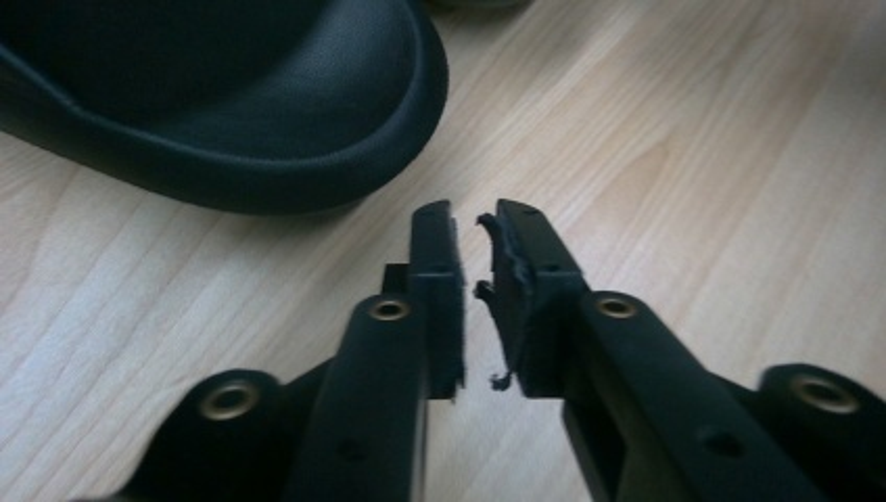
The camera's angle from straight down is 18 degrees.
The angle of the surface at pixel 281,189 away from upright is 45 degrees.
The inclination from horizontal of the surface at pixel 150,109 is 6 degrees.
